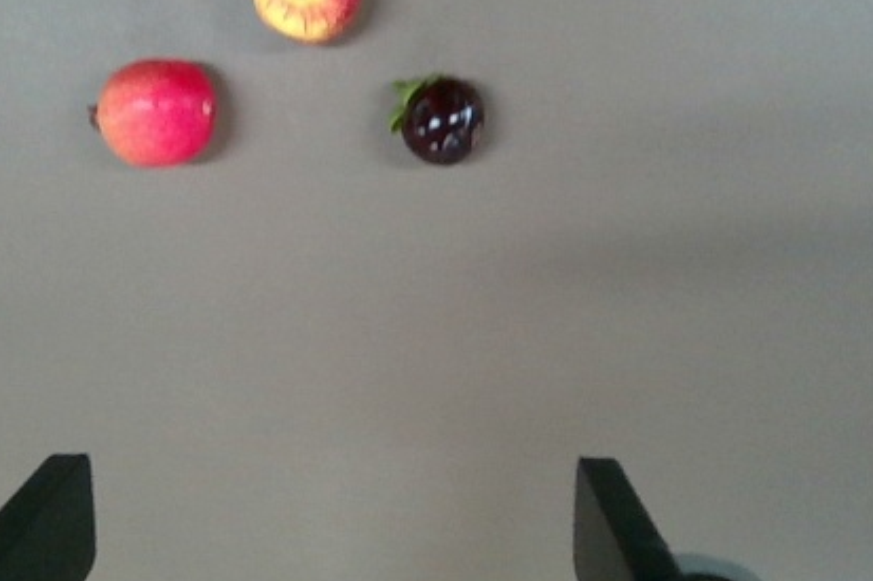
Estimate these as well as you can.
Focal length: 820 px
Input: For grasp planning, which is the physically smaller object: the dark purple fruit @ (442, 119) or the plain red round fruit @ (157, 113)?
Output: the dark purple fruit
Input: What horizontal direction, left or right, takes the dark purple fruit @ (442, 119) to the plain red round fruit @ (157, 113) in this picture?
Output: left
